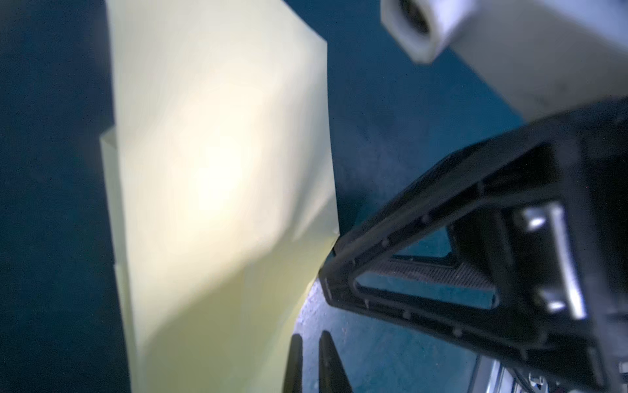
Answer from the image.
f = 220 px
1. From the camera's point of view, which is nearer: the point at 517,298 or the point at 445,376? Format: JSON
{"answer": "point at 517,298"}
2. Give the depth of the point at 340,305 relative to the camera. In cm, please. Format: JSON
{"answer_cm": 9.2}
3. Can you estimate how far the point at 445,376 is from the point at 354,307, in cm? Format: JSON
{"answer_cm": 13.0}
